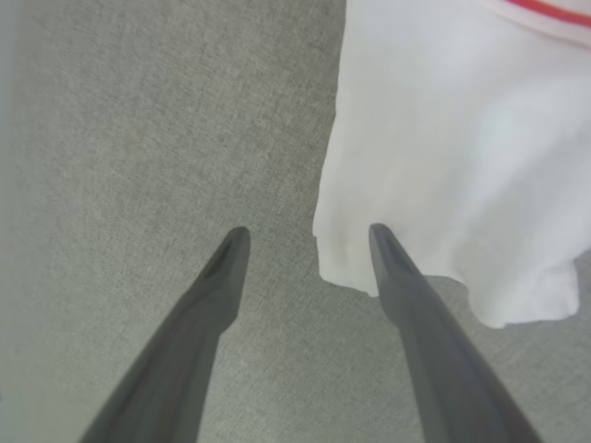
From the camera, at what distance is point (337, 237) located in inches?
5.20

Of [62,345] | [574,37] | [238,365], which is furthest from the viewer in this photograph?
[62,345]

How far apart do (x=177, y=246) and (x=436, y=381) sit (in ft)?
0.446

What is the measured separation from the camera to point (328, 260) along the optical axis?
0.136 meters

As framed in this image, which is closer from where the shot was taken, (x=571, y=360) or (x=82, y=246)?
(x=571, y=360)

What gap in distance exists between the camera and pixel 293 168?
5.08 inches

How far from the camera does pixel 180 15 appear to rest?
12.8 cm

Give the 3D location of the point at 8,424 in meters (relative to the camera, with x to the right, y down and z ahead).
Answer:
(-0.286, 0.202, 0.308)

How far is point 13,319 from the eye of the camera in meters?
0.240

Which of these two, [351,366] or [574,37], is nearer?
[574,37]

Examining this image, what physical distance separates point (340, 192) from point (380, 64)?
0.052 metres

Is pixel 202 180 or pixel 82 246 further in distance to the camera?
pixel 82 246

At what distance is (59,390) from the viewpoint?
0.244m

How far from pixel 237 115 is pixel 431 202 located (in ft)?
0.291

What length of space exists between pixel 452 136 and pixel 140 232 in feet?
0.516

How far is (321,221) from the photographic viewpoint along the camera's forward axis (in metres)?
0.132

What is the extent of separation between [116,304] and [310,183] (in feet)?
0.473

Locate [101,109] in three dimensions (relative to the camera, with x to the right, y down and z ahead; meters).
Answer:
(-0.097, -0.056, 0.155)

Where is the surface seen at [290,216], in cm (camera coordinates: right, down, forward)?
(-0.2, -0.3, 13.6)

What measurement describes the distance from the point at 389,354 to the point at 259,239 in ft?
0.274

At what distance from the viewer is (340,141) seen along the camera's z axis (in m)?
0.121

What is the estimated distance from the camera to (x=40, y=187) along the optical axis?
188 millimetres

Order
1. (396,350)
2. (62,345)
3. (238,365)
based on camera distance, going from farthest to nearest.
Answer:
1. (62,345)
2. (238,365)
3. (396,350)
